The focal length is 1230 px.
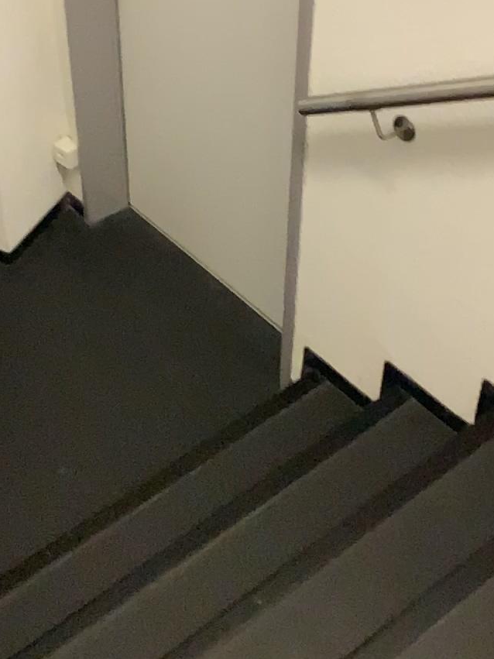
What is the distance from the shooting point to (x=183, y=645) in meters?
2.36

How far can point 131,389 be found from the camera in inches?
134

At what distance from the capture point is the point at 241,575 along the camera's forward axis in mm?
2534

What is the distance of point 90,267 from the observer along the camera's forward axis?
12.4 feet

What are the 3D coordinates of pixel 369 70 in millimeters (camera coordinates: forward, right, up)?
(2513, 253, 533)

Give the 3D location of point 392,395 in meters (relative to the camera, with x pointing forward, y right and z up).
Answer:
(2.99, 0.35, -0.15)

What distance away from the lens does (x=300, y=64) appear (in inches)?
107

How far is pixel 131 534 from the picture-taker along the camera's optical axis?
2.82 metres

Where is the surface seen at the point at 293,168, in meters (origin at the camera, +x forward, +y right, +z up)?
(2.85, 0.11, 0.37)

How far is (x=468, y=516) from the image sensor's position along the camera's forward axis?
8.24 feet

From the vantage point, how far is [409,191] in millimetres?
2600

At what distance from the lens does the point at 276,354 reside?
10.8 ft
